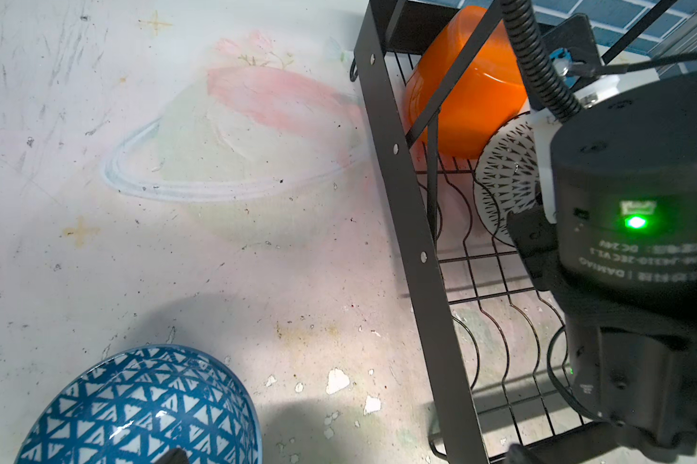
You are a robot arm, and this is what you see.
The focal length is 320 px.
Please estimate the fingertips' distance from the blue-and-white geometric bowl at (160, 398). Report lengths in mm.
166
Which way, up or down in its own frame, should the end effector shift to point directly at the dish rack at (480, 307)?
down
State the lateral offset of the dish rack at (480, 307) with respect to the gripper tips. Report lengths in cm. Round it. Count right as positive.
+13
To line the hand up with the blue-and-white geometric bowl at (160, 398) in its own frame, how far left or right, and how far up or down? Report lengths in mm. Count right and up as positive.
(-119, -75)
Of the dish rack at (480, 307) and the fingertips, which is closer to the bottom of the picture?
the fingertips
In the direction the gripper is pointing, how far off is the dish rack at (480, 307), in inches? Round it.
8
